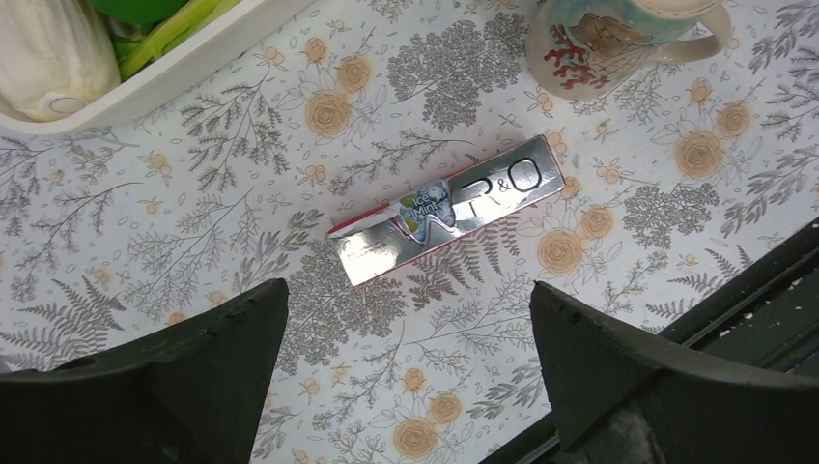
- Holding the gripper in place, would the toothpaste box at (425, 219) need a rightward shift to come in line with it? Reply YES or NO.
= NO.
- Which side should the gripper move toward to decrease its distance from the mug?
= right
- Does the mug need to move down or up in the image so that it reaches the toothpaste box at (425, 219)?
= down
- moving the gripper 8.8 cm forward: do the fingertips end up past the mug? Reply YES or NO.
= NO.
